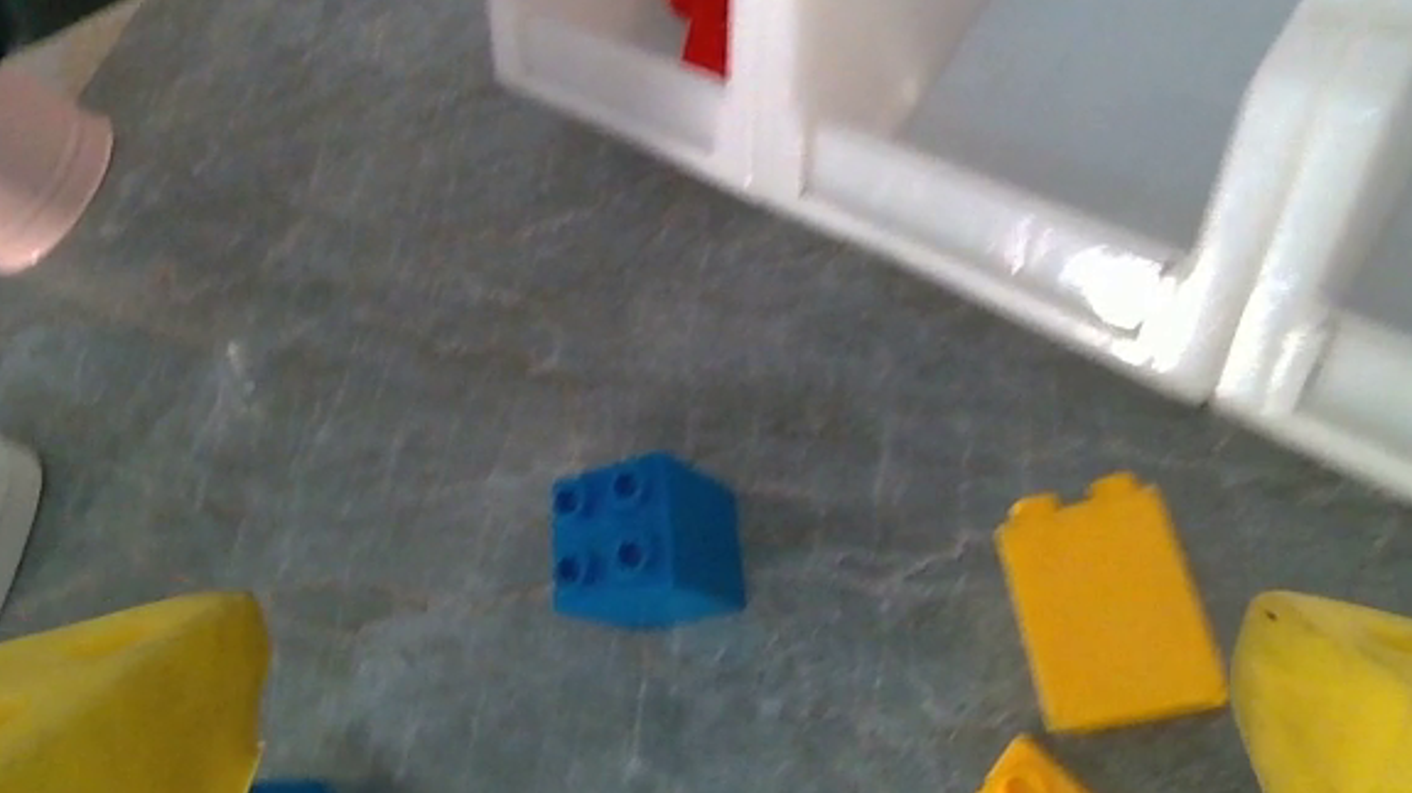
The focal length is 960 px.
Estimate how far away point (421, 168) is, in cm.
37.1
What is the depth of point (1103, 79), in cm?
25.9
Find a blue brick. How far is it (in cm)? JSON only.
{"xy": [649, 538], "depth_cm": 21.7}
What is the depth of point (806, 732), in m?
0.223
